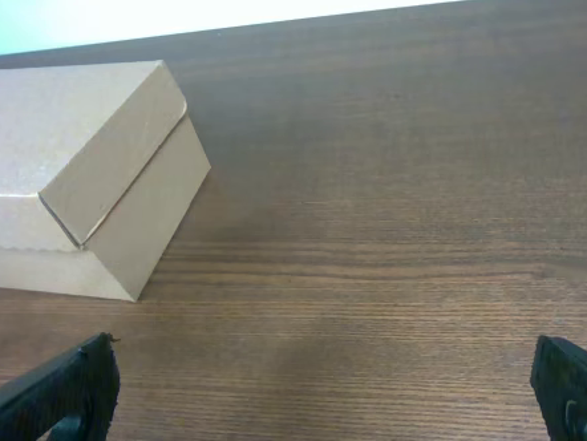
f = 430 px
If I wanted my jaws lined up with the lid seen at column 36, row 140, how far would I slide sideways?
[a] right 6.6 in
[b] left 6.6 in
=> b
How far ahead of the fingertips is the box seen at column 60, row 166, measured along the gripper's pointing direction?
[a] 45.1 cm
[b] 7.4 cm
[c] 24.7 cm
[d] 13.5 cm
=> d
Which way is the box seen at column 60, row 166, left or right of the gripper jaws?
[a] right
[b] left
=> b
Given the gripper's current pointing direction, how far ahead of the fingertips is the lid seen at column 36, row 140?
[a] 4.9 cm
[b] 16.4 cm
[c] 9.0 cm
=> b
